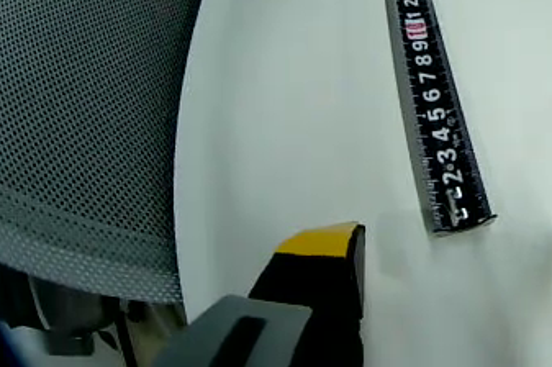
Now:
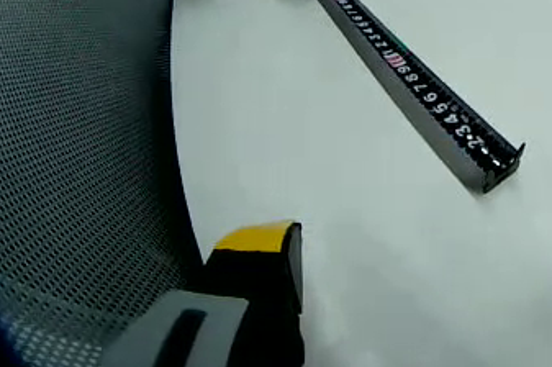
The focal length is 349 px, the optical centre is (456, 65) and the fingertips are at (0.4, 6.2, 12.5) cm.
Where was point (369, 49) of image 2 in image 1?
[394, 6]
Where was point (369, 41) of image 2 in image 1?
out of view
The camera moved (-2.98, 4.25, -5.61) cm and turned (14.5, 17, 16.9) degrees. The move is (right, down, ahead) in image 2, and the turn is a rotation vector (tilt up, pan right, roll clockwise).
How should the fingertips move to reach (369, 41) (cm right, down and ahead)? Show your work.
In image 1: out of view, so can't triangulate
Depth by eye ≈ 23.7 cm
Right of the camera = (x − centre x) × depth / focal length = (369 − 456) × 23.7 / 349 = -5.9 cm
Down from the camera = (y − centre y) × depth / focal length = (41 − 65) × 23.7 / 349 = -1.6 cm
Offset = (right, down, depth) − fingertips = (-5.9, -1.6, 23.7) − (0.4, 6.2, 12.5) = (-6.3, -7.8, 11.2) cm
If I closed now, would that point be between the fingertips? no
